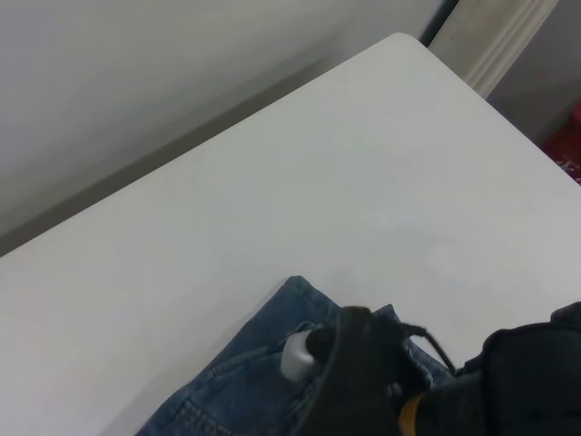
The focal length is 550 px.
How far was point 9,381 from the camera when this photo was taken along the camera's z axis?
42.4cm

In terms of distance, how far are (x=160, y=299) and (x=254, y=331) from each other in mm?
87

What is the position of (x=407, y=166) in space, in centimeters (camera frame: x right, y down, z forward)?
(13.1, -6.9, 66.2)

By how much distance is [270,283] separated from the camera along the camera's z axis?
53.2cm

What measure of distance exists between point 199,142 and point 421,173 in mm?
278

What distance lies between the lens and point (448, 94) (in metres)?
0.76

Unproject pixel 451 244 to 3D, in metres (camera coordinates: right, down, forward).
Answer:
(0.173, 0.023, 0.624)

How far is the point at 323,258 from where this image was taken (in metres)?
0.56

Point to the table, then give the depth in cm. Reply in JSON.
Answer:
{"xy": [318, 183], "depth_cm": 60.5}

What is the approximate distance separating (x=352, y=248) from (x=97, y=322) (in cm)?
25.8

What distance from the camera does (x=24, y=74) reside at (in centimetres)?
41.1

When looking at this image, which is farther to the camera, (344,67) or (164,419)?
(344,67)

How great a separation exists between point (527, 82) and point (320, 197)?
945mm

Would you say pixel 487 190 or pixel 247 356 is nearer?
pixel 247 356

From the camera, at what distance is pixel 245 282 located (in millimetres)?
523

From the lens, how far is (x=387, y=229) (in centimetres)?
60.7

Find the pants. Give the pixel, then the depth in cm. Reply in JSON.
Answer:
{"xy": [245, 381], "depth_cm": 46.4}

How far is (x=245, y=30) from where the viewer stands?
23.27 inches
